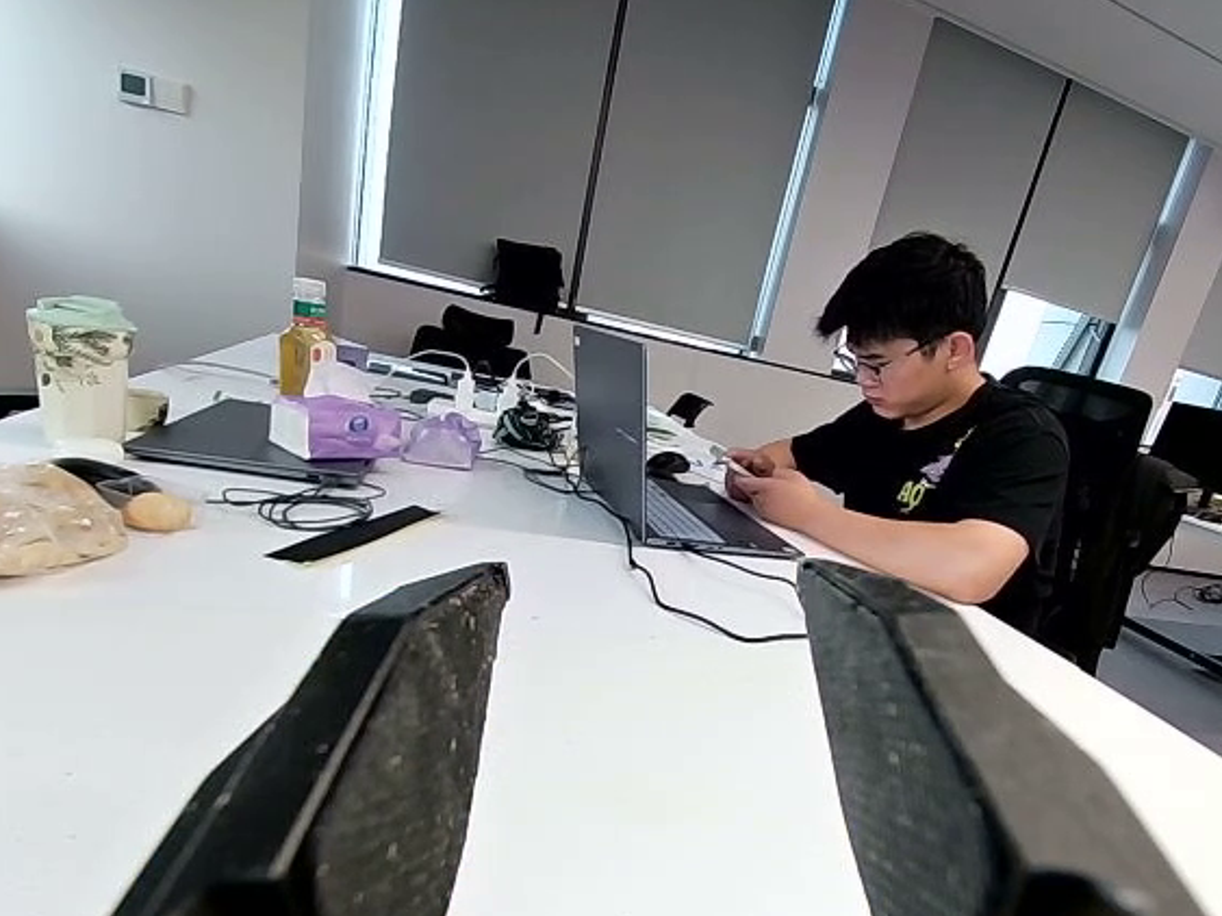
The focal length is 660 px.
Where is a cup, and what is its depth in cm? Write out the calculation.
Position in the image: (81, 333)
Edge pixels: (76, 440), (81, 297)
Size in pixels = sqrt((81 - 76)**2 + (440 - 297)**2) = 143 px
Actual size ~ 14.5 cm
Distance from the camera = focal length * actual size / size in pixels = 660 * 14.5 / 143 = 66.9 cm
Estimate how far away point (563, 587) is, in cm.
63.3
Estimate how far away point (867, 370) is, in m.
1.012
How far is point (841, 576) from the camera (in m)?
0.088
